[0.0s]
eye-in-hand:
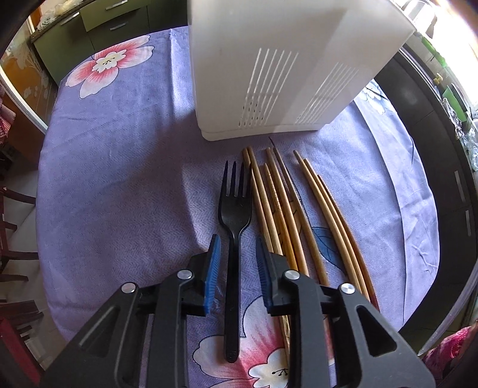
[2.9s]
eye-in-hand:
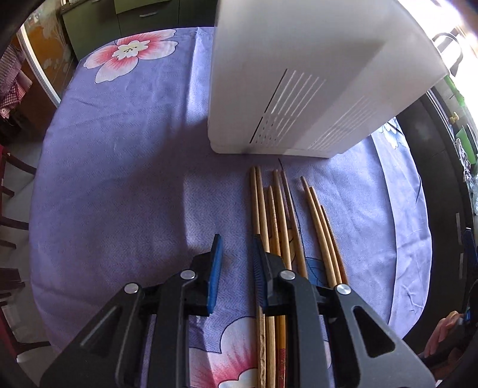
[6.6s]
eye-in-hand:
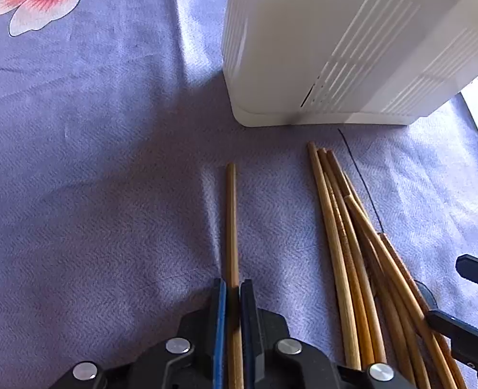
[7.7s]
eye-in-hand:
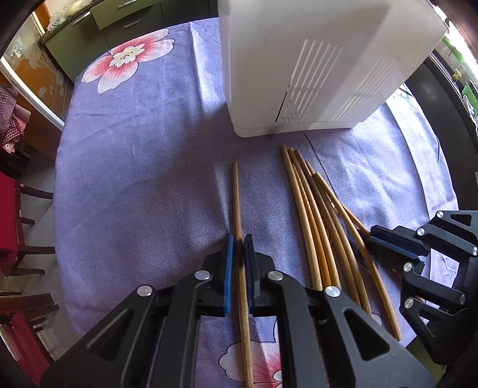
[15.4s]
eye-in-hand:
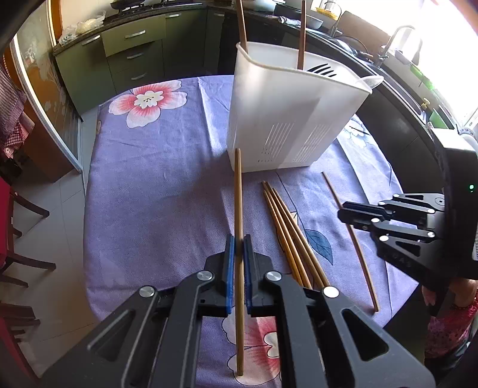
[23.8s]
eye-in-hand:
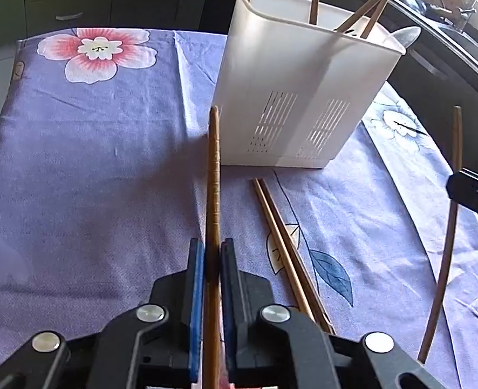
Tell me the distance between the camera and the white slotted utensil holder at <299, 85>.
The white slotted utensil holder at <299, 85> sits about 24.9 cm away.
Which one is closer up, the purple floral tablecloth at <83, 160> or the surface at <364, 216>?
The purple floral tablecloth at <83, 160> is closer.
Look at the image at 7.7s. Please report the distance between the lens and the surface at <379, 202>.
I'd say 13.9 cm.
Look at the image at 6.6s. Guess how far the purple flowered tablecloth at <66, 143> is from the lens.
It's about 13.5 cm away.
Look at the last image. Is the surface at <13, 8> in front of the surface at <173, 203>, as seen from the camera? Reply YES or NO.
NO
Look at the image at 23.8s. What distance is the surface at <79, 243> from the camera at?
The surface at <79, 243> sits about 23.1 cm away.
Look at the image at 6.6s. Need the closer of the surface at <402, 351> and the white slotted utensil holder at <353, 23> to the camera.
The closer one is the white slotted utensil holder at <353, 23>.
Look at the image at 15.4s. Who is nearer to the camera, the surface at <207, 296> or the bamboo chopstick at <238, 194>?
Going with the surface at <207, 296>.
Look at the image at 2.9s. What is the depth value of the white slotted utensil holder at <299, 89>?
Around 8.0 cm.
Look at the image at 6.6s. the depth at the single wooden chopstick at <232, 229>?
Roughly 13.3 cm.
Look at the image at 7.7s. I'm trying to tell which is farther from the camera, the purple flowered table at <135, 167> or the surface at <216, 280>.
Looks like the purple flowered table at <135, 167>.
